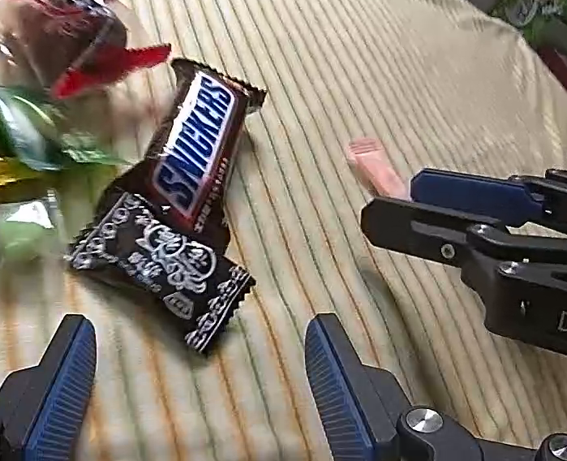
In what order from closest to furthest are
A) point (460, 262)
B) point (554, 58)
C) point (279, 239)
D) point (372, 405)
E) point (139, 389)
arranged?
point (372, 405) < point (139, 389) < point (460, 262) < point (279, 239) < point (554, 58)

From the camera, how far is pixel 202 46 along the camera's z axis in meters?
0.22

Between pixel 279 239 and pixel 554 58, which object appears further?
pixel 554 58

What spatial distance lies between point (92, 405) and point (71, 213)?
5.9cm

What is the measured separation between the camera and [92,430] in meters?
0.11

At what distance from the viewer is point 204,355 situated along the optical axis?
14.0cm

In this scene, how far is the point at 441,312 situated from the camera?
0.20 metres

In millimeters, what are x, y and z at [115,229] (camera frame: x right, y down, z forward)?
(-49, 0, 140)

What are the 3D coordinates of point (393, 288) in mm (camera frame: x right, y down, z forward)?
(43, 23, 192)

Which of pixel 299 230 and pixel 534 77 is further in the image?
pixel 534 77

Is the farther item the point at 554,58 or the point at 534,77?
the point at 554,58

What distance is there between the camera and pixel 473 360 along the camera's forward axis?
191 millimetres

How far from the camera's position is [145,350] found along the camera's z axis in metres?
0.13

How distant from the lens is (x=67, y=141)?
144 mm

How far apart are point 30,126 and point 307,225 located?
105 mm

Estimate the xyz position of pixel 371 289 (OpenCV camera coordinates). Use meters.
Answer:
(0.033, 0.022, 0.187)

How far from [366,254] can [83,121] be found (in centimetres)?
11.7

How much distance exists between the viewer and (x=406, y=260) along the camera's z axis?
205mm

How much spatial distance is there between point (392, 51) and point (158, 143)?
20.1 centimetres

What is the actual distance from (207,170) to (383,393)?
92mm

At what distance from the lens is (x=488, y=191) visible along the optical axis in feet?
0.65

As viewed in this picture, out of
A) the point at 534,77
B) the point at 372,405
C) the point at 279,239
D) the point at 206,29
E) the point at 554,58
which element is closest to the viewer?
the point at 372,405

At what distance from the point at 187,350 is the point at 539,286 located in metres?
0.10
